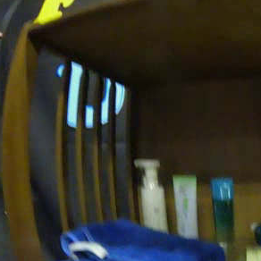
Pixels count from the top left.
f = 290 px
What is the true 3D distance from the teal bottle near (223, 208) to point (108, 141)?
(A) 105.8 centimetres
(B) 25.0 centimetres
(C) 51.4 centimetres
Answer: B
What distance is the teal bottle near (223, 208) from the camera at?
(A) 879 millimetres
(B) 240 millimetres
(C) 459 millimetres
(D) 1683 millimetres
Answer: C
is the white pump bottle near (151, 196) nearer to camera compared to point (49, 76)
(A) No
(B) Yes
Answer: B
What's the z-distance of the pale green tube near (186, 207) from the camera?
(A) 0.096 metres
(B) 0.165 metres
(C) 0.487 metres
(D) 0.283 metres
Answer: C
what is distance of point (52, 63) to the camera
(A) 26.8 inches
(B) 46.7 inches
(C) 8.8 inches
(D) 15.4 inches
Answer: B
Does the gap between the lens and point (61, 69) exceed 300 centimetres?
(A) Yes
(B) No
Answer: B
